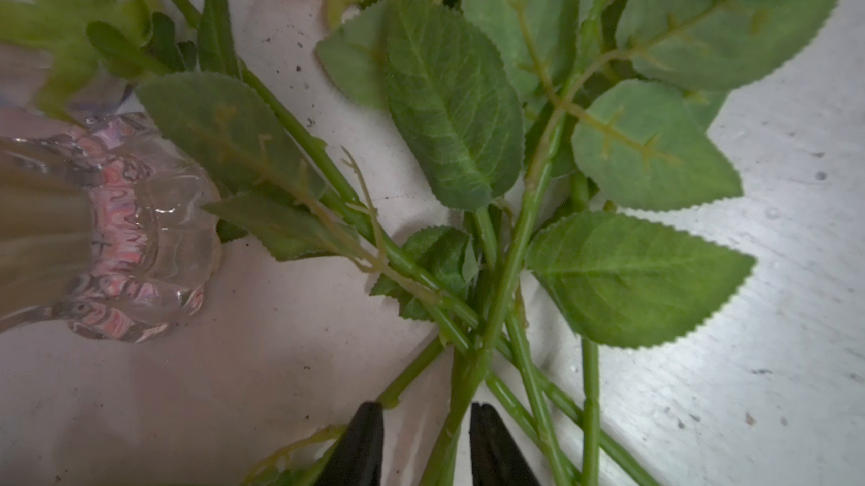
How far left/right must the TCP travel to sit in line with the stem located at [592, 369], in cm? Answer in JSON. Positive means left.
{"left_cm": -5.5}

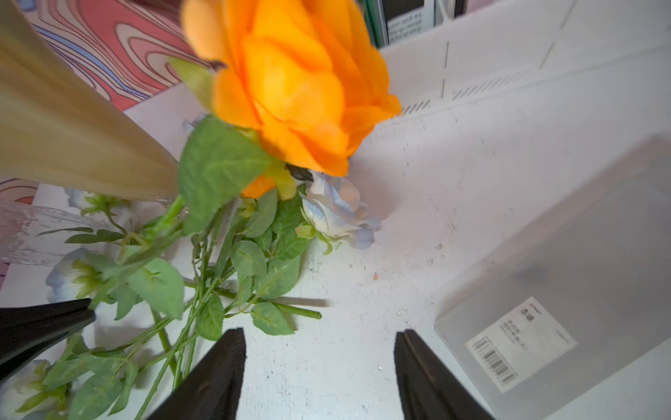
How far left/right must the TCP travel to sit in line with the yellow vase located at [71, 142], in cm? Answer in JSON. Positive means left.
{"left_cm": 22.0}

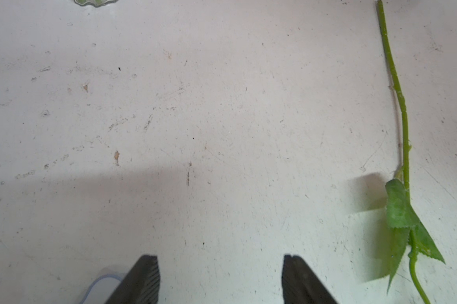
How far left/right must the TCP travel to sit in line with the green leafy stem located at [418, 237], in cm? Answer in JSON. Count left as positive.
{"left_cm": -16.2}

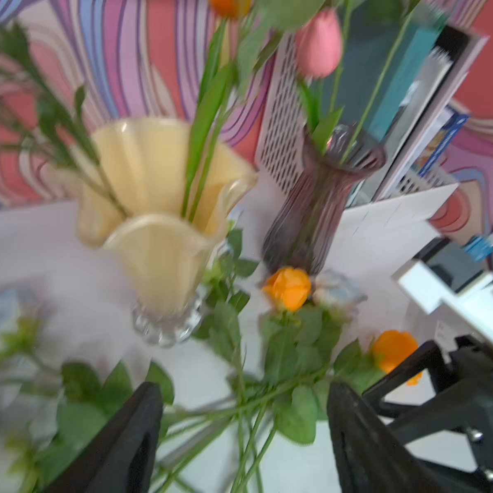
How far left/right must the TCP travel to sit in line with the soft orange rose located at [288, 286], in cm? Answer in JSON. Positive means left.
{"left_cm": -6.5}

